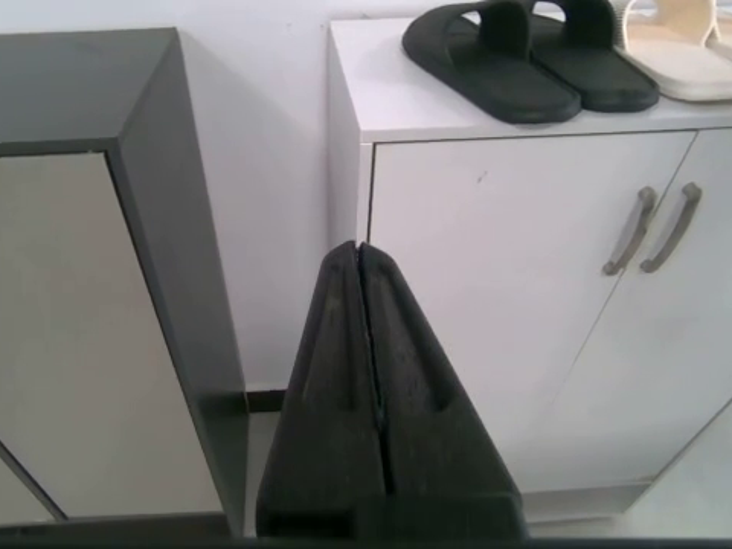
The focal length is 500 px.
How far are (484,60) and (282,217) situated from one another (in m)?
0.408

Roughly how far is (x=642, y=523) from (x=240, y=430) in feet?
2.631

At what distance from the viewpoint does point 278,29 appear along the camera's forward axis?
0.620 m

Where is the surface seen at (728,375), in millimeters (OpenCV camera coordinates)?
(507, 143, 745)

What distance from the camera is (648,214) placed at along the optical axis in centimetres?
51.1

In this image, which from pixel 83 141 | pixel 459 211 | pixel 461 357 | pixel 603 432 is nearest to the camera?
pixel 83 141

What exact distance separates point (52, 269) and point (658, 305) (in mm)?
661

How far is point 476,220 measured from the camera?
49.7 centimetres

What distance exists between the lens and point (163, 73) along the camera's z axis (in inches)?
20.62

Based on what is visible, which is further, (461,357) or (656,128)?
(461,357)

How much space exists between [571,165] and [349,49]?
0.859 feet

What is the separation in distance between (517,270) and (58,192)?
0.449 metres

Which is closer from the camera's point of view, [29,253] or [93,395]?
[29,253]

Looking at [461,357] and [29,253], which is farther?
[461,357]

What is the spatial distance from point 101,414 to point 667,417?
0.825m

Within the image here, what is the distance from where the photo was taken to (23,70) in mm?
469

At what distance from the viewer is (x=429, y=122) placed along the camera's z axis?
0.439 m

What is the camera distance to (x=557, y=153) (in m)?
0.461

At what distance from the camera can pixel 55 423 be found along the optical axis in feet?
1.946

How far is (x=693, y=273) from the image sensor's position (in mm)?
589

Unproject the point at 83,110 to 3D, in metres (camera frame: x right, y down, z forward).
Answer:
(-0.247, -0.143, 0.414)

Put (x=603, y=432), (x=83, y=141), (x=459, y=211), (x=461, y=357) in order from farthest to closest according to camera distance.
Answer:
(x=603, y=432) > (x=461, y=357) > (x=459, y=211) > (x=83, y=141)

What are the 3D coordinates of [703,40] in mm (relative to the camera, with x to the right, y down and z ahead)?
(346, -241, 549)
